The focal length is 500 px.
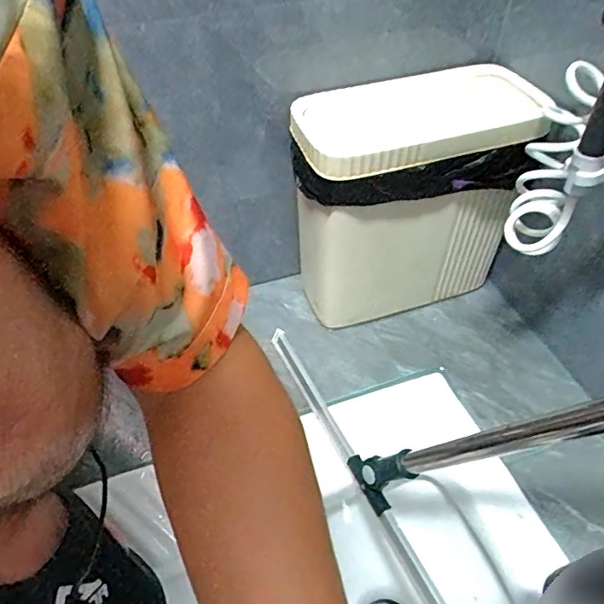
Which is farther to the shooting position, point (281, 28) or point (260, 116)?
point (260, 116)

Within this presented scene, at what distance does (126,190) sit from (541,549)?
56.3 centimetres

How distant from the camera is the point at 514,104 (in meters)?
0.67

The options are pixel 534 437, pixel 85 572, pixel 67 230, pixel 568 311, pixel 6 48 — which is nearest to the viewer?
pixel 6 48

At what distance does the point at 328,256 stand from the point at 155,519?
15.03 inches

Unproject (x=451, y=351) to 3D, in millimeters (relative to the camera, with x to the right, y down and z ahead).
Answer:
(219, 73, 735)

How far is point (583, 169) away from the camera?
0.44 meters

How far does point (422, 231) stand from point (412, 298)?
5.35 inches

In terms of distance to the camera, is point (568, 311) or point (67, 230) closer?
point (67, 230)

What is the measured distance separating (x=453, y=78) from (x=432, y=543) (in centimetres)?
60.0

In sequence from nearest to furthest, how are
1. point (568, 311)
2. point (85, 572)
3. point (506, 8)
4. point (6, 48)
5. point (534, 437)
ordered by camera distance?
point (6, 48)
point (534, 437)
point (85, 572)
point (506, 8)
point (568, 311)

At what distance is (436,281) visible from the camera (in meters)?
0.76

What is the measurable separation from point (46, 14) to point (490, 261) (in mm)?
715

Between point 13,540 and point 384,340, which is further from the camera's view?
point 384,340

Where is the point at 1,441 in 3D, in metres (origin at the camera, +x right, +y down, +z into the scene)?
(-0.111, 0.052, 0.187)

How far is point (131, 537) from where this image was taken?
56.1 centimetres

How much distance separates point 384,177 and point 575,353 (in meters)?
0.37

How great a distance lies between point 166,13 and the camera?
49.6cm

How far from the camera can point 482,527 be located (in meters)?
0.58

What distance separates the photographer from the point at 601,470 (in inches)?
24.00

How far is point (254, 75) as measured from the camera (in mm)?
608

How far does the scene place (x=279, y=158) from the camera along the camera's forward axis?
2.151 ft

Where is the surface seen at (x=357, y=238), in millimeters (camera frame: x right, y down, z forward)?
(70, -80, 631)
